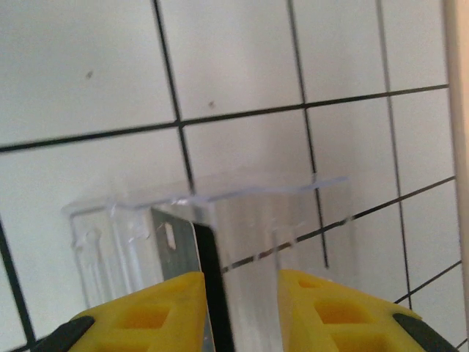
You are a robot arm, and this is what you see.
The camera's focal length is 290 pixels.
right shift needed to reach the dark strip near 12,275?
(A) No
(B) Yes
A
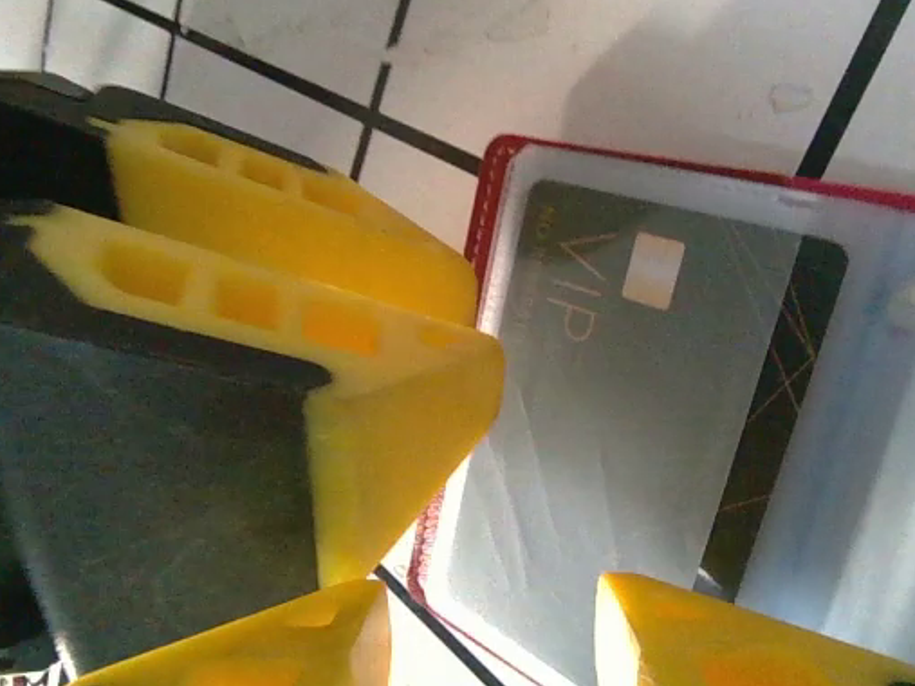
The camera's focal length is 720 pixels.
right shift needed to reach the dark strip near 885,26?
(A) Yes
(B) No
A
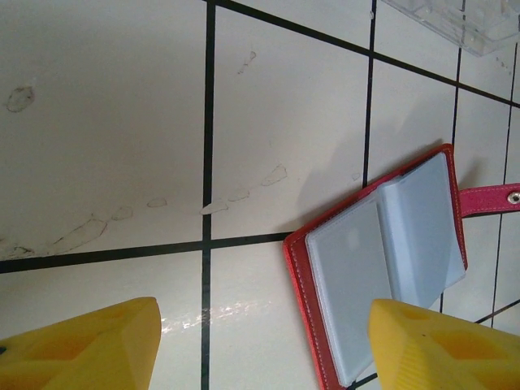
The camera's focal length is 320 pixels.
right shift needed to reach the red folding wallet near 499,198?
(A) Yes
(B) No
A
